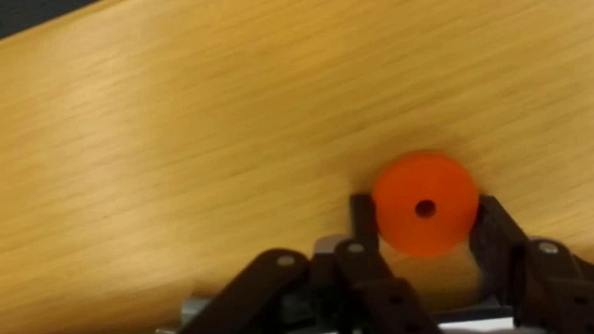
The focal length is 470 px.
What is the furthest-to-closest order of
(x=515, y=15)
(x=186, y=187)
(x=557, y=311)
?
(x=186, y=187) > (x=515, y=15) > (x=557, y=311)

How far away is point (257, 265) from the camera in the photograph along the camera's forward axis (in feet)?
0.39

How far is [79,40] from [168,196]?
0.191ft

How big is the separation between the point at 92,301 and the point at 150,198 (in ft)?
0.16

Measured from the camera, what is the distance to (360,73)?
0.15m

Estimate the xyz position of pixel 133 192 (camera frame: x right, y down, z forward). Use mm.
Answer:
(-57, 9, 172)

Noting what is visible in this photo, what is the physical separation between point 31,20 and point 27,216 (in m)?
1.24

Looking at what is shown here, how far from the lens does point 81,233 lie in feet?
0.58

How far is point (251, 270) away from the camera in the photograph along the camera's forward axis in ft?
0.38

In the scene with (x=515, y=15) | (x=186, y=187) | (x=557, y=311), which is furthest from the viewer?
(x=186, y=187)

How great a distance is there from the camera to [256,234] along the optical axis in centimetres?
17.4

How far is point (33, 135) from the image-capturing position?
0.17 meters

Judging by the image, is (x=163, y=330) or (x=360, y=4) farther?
(x=163, y=330)

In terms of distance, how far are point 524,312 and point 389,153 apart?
67mm

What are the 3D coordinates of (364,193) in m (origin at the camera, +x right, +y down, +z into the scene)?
(0.024, 0.009, 0.166)

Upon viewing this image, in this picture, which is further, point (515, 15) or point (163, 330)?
point (163, 330)

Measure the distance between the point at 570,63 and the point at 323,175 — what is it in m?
0.09

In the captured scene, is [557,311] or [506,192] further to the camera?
[506,192]

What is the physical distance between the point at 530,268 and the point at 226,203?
102mm

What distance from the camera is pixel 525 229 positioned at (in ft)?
0.55

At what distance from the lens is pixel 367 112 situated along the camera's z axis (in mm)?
157

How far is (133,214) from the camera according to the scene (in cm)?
17.5

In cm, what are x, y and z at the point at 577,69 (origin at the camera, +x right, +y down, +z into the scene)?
(9.3, -3.2, 14.7)
